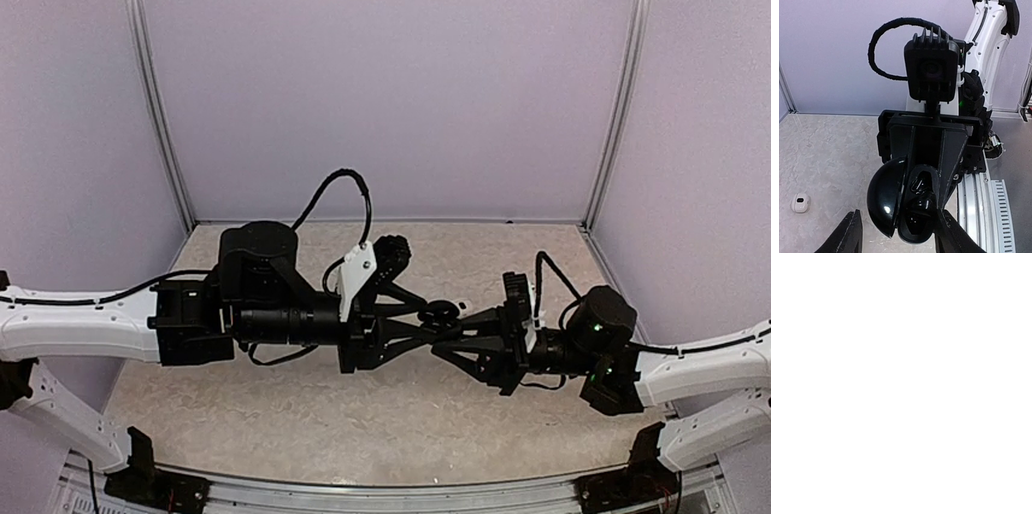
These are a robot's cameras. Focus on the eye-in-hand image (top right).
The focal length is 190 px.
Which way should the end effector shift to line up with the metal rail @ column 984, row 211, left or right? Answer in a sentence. To grasp the metal rail @ column 984, row 211, the jaws have to slide right.
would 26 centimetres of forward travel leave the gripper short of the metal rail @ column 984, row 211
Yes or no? no
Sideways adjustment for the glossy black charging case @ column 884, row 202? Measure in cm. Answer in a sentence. With respect to the gripper tips, the lateral displacement of the glossy black charging case @ column 884, row 202 is 0.6 centimetres left.
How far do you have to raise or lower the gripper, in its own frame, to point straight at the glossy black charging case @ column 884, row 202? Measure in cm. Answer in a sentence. Looking through the wrist camera, the vertical separation between the gripper's forward line and the glossy black charging case @ column 884, row 202 is 1.6 centimetres up.
